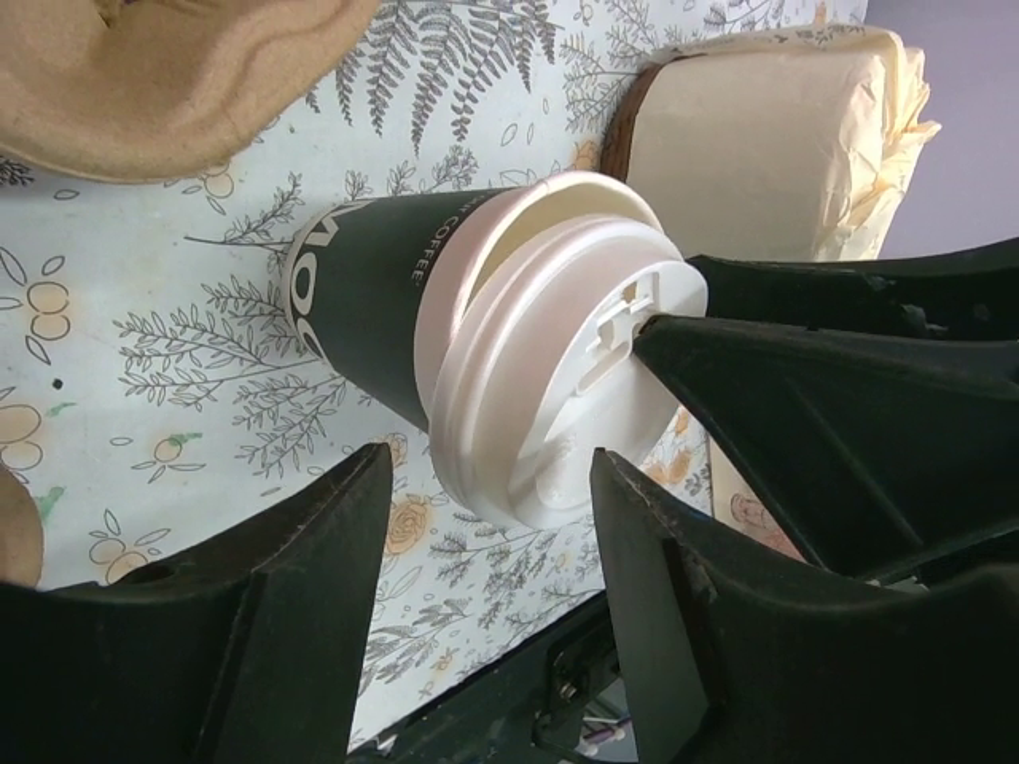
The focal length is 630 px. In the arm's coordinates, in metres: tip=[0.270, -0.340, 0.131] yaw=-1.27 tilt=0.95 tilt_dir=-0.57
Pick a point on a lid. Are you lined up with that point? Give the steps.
Lid: at (543, 382)
Spot straight below the gripper: (491, 463)
Gap right in the picture ≈ 0.004 m
Gap up in the picture ≈ 0.022 m
Picture right, in the arm's axes = (cos(yaw), sin(yaw)) = (cos(-1.27), sin(-1.27)) = (0.296, -0.955)
Picture up, in the arm's axes = (-sin(yaw), cos(yaw)) = (0.955, 0.296)
Move = gap right · picture right + gap up · picture up = 0.004 · (0.296, -0.955) + 0.022 · (0.955, 0.296) = (0.022, 0.003) m
Target = tip + move = (0.270, -0.340) + (0.022, 0.003) = (0.292, -0.337) m
Length of the move = √(0.022² + 0.003²) = 0.022 m
Lined up (within 0.02 m)? 0.022 ≥ 0.02, so no
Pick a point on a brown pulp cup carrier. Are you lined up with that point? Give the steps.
Brown pulp cup carrier: at (139, 91)
Spot straight below the gripper: (491, 463)
Gap right in the picture ≈ -0.046 m
Gap up in the picture ≈ 0.082 m
Picture right, in the arm's axes = (cos(yaw), sin(yaw)) = (cos(-1.27), sin(-1.27)) = (0.296, -0.955)
Picture up, in the arm's axes = (-sin(yaw), cos(yaw)) = (0.955, 0.296)
Move = gap right · picture right + gap up · picture up = -0.046 · (0.296, -0.955) + 0.082 · (0.955, 0.296) = (0.065, 0.068) m
Target = tip + move = (0.270, -0.340) + (0.065, 0.068) = (0.335, -0.272) m
Length of the move = √(0.065² + 0.068²) = 0.094 m
Lined up (within 0.02 m)? 0.094 ≥ 0.02, so no
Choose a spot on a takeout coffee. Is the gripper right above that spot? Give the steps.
Takeout coffee: at (486, 311)
Spot straight below the gripper: (491, 463)
Gap right in the picture ≈ 0.002 m
Gap up in the picture ≈ 0.036 m
Picture right, in the arm's axes = (cos(yaw), sin(yaw)) = (cos(-1.27), sin(-1.27)) = (0.296, -0.955)
Picture up, in the arm's axes = (-sin(yaw), cos(yaw)) = (0.955, 0.296)
Move = gap right · picture right + gap up · picture up = 0.002 · (0.296, -0.955) + 0.036 · (0.955, 0.296) = (0.035, 0.009) m
Target = tip + move = (0.270, -0.340) + (0.035, 0.009) = (0.305, -0.331) m
Length of the move = √(0.035² + 0.009²) = 0.036 m
Lined up (within 0.02 m)? 0.036 ≥ 0.02, so no
